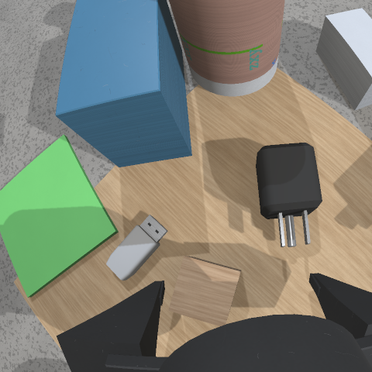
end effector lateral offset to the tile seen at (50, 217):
11.9 cm to the left
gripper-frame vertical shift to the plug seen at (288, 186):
4.8 cm up
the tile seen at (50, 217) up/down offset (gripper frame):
1.7 cm up
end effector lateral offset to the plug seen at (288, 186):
2.3 cm to the right
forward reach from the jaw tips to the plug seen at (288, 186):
0.7 cm
